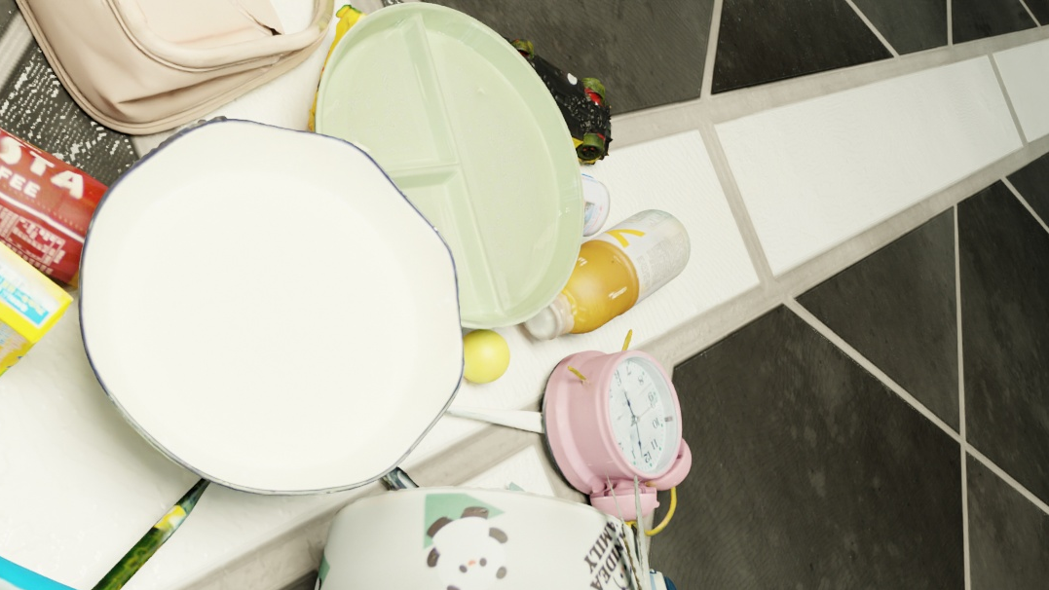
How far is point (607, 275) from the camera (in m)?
0.711
